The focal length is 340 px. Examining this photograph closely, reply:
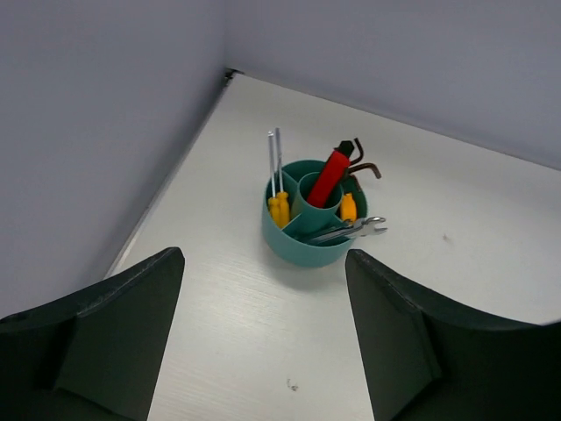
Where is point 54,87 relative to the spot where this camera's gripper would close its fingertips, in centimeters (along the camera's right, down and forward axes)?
(-21.8, -14.6, 19.1)

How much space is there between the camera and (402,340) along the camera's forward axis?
8.4 cm

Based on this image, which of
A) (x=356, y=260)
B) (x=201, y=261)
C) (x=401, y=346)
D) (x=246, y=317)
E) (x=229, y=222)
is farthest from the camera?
(x=229, y=222)

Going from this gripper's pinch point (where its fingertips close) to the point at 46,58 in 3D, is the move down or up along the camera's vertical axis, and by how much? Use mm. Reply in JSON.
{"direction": "up", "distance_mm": 166}

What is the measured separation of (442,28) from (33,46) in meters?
0.586

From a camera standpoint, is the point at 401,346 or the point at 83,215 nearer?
the point at 401,346

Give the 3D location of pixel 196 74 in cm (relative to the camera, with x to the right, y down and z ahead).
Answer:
(-15.4, -27.1, 65.1)

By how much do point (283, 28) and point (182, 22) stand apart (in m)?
0.202

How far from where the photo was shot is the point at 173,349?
44.7cm

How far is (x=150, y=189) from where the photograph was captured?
1.974 feet

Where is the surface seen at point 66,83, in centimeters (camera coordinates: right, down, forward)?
(-22.0, -13.8, 35.3)

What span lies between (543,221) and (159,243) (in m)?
0.668

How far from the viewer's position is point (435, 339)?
6.7cm

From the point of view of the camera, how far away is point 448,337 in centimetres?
6.2

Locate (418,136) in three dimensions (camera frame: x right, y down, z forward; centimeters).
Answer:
(28.6, -16.1, 68.9)

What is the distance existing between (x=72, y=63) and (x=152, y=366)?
1.177 feet

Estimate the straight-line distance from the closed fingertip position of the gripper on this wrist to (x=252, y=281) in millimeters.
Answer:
365

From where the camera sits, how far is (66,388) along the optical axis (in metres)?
0.068

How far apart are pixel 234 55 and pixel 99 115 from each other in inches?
15.92

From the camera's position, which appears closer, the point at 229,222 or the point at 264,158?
the point at 229,222

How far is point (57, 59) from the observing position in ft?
1.095

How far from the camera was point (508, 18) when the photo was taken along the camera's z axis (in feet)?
1.739

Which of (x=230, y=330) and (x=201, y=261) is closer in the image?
(x=230, y=330)

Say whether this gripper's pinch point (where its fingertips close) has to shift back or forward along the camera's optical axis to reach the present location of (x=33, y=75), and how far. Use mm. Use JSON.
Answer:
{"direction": "forward", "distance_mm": 164}

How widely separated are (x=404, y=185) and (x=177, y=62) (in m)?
0.449

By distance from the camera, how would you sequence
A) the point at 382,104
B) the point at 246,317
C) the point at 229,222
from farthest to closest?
the point at 382,104 → the point at 229,222 → the point at 246,317

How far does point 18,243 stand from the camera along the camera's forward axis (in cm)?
35.9
